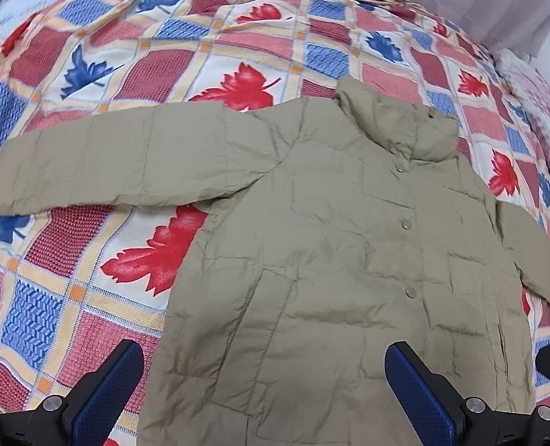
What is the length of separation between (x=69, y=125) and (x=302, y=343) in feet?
1.447

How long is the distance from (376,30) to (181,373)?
0.814 metres

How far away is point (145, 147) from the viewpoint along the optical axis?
13.18 inches

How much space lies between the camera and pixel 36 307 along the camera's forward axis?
252 millimetres

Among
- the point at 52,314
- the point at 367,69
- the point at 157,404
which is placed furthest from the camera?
the point at 367,69

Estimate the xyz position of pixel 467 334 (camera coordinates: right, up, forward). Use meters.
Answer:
(0.271, -0.143, 0.313)

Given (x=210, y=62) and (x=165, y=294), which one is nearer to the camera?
(x=165, y=294)

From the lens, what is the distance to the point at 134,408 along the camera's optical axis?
228 mm

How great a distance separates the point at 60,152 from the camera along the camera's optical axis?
319 millimetres

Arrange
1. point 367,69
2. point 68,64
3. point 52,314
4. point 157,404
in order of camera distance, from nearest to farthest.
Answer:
point 157,404 < point 52,314 < point 68,64 < point 367,69

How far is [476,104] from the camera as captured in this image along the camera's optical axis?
22.77 inches

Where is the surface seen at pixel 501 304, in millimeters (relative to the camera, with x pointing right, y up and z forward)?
(368, -115, 347)

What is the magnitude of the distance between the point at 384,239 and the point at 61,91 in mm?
585

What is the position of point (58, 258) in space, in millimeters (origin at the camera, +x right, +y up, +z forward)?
(-267, -35, 284)

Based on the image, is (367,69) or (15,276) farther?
(367,69)

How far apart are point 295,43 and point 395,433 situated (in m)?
0.665

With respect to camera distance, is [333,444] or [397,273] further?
[397,273]

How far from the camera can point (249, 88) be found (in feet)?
1.521

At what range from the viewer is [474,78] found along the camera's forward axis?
0.623m

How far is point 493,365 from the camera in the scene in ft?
0.967

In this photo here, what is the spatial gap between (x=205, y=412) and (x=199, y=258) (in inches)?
6.36

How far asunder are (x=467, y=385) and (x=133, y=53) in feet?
2.500

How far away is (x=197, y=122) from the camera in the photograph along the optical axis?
36.5cm
